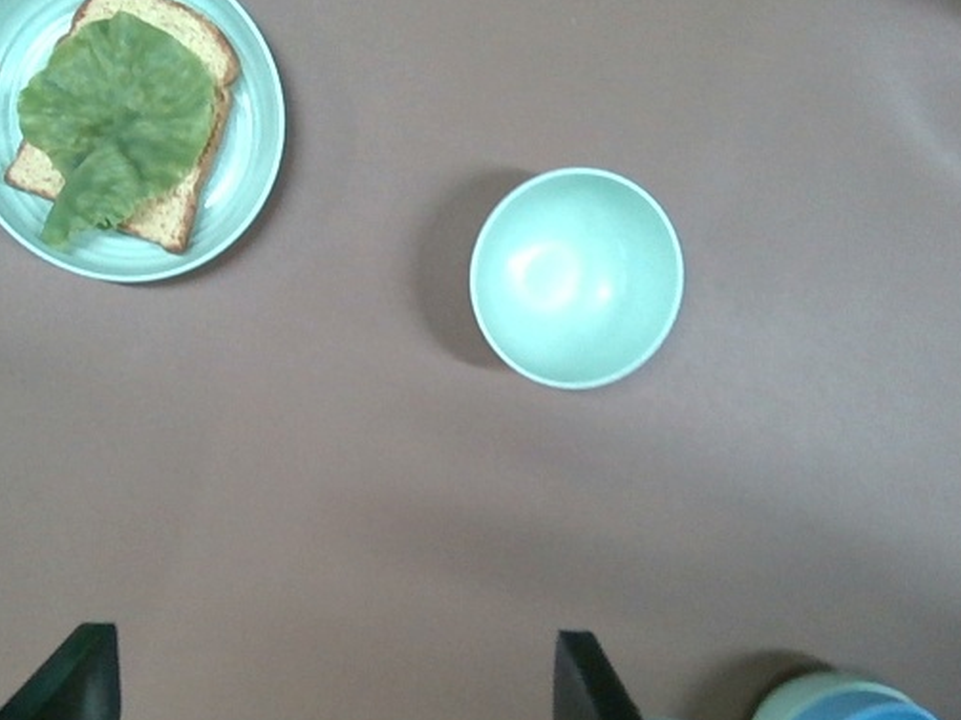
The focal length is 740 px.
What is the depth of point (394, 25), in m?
0.483
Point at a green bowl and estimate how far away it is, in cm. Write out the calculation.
Location: (576, 258)
Edge pixels: (576, 169), (576, 388)
Apparent span = 388 - 169 = 219 px
Real span ≈ 13.8 cm
Distance from the camera = focal length · real span / apparent span = 740 · 13.8 / 219 = 46.6 cm
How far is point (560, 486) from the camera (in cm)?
53.5
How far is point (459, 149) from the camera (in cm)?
49.8
